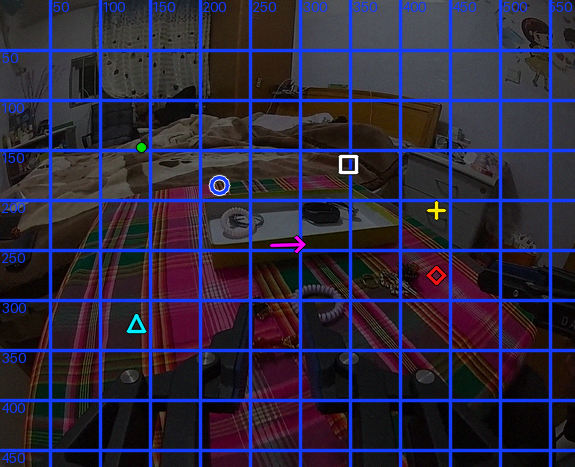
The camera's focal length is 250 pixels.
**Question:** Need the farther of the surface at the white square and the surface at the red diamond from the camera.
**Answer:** It would be the surface at the white square.

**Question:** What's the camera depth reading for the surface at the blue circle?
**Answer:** It's 54.3 cm away.

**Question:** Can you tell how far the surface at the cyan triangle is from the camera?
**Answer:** 20.1 cm or so.

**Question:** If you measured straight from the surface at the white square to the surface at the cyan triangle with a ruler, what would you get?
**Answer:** Looks like 93.9 cm.

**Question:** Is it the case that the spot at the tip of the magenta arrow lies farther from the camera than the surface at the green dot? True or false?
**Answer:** false

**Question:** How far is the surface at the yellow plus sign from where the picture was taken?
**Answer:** Around 91.7 cm.

